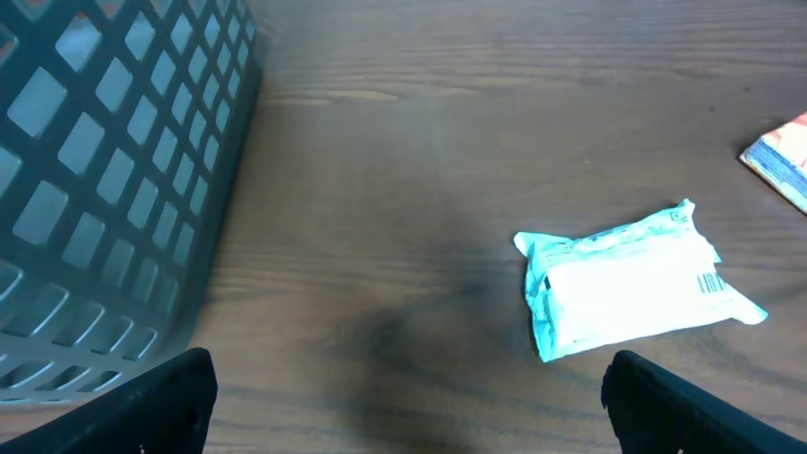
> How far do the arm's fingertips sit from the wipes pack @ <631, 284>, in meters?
0.195m
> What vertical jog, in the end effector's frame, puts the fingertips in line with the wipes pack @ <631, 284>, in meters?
down: 0.063m
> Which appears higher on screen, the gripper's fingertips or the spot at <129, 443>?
the gripper's fingertips
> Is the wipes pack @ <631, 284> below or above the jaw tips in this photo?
above
